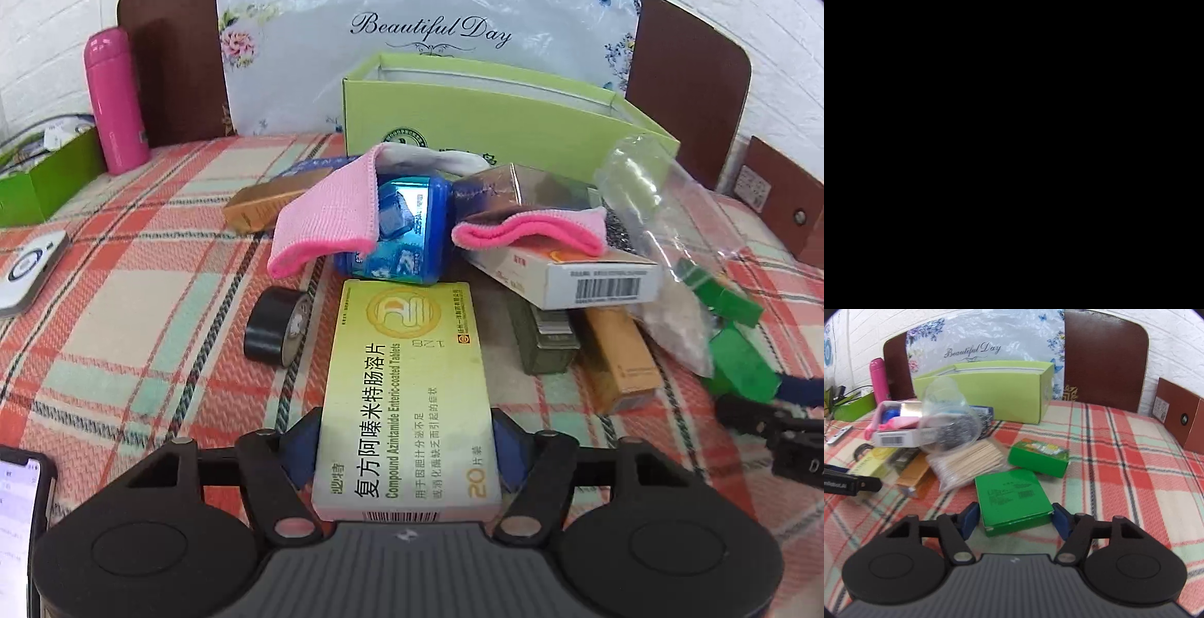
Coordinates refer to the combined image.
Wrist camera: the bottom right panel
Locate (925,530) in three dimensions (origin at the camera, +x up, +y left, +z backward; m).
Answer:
(-0.034, 0.047, -0.079)

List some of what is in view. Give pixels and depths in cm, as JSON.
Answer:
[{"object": "light-green open bin", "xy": [990, 396], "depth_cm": 27.5}, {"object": "flat green box", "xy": [1012, 497], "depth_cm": 13.5}, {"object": "smaller green box", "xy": [1039, 457], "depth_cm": 17.1}]

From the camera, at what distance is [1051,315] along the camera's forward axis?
0.944ft

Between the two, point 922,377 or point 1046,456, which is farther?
point 922,377

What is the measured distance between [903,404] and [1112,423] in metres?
0.361

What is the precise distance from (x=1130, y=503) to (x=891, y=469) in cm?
31.5

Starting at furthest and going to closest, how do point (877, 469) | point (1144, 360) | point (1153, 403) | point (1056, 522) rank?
point (1153, 403), point (1144, 360), point (877, 469), point (1056, 522)

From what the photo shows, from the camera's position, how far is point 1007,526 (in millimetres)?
118

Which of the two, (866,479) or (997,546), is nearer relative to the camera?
(997,546)

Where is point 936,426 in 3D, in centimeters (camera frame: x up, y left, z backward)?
(3.8, 8.0, -16.4)

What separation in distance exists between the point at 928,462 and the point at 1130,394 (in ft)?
1.461

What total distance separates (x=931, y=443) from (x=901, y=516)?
85 mm

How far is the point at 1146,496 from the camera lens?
16.6 cm

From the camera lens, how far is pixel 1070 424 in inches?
11.71

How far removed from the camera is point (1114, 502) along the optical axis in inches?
6.49

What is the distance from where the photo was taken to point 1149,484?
17.9 centimetres

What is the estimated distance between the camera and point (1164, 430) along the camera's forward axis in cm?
27.8

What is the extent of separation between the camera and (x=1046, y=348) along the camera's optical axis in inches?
13.49
